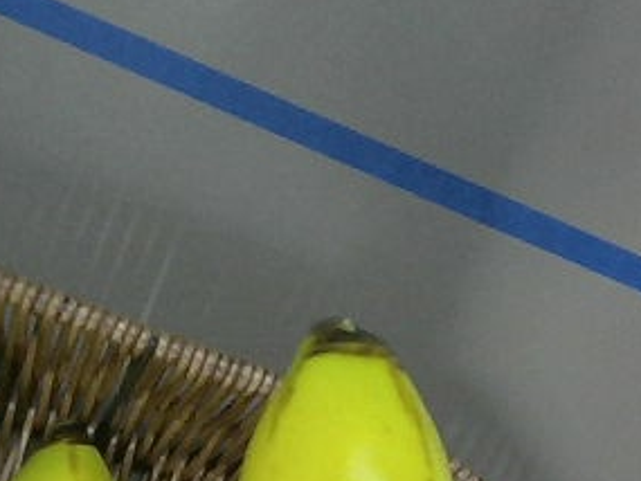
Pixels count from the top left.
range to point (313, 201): 300 mm
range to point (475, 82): 308 mm
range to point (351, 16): 300 mm
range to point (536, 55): 312 mm
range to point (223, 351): 299 mm
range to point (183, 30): 290 mm
